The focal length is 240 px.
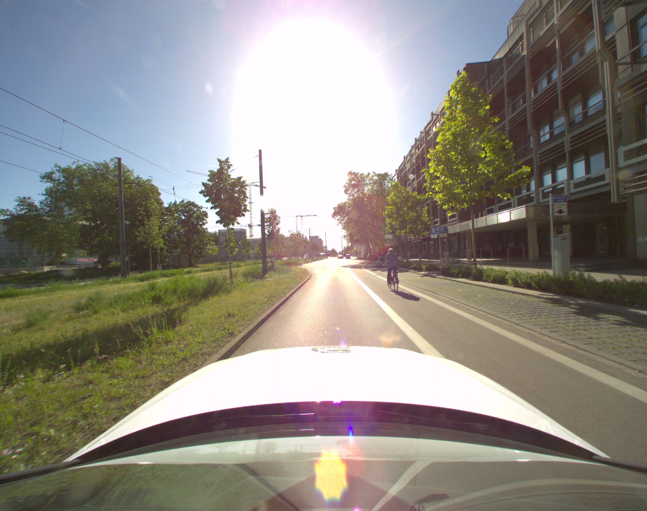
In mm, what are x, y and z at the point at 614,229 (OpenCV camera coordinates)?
(17928, -1491, 15171)

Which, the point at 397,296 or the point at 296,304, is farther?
the point at 397,296

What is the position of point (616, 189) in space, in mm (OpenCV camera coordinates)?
(16061, -3538, 13472)

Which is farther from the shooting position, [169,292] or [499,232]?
[499,232]

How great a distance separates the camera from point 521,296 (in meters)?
7.46

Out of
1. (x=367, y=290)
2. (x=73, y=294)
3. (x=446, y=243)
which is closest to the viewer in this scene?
(x=367, y=290)

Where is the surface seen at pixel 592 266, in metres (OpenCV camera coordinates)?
(12.38, 0.59, 11.35)

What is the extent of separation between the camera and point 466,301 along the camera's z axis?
7.38 metres

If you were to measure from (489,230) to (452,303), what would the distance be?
65.5ft

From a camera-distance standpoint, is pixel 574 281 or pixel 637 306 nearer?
pixel 637 306

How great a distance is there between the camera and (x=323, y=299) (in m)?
8.54

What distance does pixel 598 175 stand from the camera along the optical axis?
15.3 m

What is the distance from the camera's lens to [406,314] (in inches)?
240

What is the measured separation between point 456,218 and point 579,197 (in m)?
11.0

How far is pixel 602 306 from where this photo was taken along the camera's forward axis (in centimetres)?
546

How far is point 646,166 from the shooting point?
1007 centimetres

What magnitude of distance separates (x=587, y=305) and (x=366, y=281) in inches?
362

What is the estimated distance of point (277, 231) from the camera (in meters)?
22.0

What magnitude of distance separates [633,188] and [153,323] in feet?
59.6

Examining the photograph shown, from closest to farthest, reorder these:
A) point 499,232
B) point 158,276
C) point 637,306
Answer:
point 637,306 → point 158,276 → point 499,232

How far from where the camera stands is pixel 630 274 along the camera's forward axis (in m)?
9.33

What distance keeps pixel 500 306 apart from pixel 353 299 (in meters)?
4.15

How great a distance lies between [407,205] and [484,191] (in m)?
11.1
